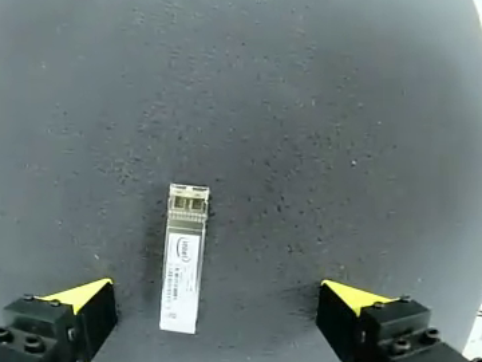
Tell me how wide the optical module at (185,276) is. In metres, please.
approximately 0.014 metres

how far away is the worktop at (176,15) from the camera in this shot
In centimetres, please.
approximately 10.9 centimetres

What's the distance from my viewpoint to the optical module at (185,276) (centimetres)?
approximately 9.5 centimetres

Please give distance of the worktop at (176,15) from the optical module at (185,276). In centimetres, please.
approximately 10.8 centimetres

